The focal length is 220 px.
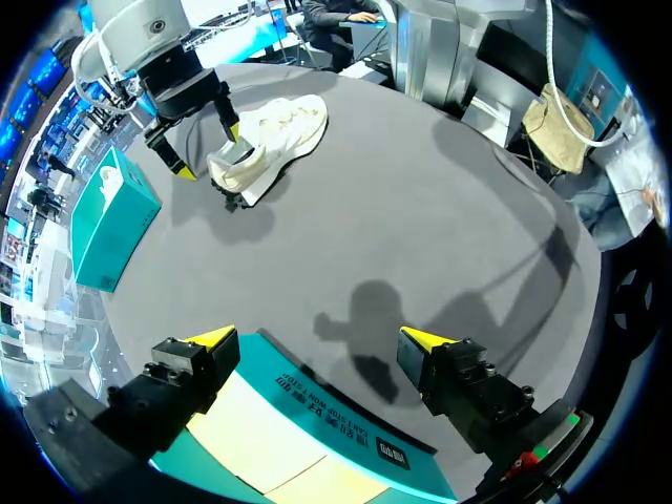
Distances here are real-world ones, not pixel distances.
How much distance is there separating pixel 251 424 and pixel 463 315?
1.073ft

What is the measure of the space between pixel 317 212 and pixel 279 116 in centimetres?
18.7

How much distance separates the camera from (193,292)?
0.357 meters

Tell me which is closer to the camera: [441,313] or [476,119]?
[441,313]

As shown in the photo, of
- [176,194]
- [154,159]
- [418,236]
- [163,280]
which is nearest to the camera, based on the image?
[418,236]

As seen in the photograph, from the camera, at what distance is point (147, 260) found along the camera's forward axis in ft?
1.300

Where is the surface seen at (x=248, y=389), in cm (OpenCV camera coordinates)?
(-7.6, 13.0, 17.1)

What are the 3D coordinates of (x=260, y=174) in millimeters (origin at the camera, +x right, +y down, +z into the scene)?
(-121, -136, 365)

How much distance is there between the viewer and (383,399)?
0.269m

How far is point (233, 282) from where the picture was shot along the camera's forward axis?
35.2 centimetres

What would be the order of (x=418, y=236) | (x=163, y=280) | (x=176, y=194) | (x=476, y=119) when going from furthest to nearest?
(x=476, y=119)
(x=176, y=194)
(x=163, y=280)
(x=418, y=236)

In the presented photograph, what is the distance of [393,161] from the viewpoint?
1.253ft

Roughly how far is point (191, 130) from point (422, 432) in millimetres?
919

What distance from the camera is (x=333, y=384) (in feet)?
0.937

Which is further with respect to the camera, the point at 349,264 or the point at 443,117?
the point at 443,117

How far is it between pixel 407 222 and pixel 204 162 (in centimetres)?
48.3

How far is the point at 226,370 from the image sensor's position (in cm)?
8.9

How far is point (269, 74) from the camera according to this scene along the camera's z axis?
1.827 feet

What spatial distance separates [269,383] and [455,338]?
0.875 feet

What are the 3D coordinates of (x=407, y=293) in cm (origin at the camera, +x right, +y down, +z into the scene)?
(11.7, 6.2, 31.2)

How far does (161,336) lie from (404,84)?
43.67 inches

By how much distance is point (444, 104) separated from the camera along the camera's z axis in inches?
26.21

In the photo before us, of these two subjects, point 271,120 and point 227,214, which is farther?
point 227,214
